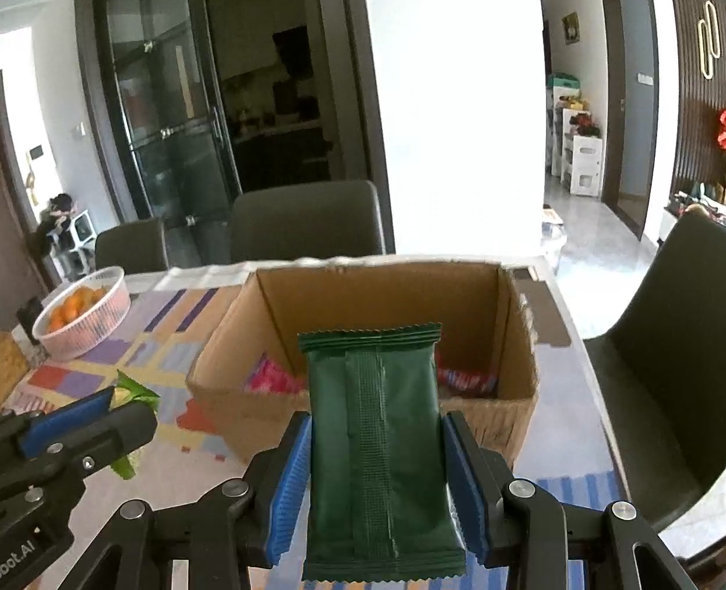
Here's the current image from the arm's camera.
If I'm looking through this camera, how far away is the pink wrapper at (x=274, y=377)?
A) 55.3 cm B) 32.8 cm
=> B) 32.8 cm
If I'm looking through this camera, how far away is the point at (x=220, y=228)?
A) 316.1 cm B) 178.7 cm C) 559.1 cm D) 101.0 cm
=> B) 178.7 cm
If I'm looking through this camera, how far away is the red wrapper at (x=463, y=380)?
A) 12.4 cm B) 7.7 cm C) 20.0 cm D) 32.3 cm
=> D) 32.3 cm
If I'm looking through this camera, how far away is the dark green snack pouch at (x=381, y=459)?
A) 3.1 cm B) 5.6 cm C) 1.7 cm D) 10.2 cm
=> D) 10.2 cm
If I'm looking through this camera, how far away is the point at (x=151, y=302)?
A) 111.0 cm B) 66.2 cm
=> B) 66.2 cm
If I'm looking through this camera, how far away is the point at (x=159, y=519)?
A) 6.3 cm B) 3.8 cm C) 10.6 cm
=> A) 6.3 cm
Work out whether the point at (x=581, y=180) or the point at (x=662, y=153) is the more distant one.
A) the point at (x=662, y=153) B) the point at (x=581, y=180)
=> B) the point at (x=581, y=180)
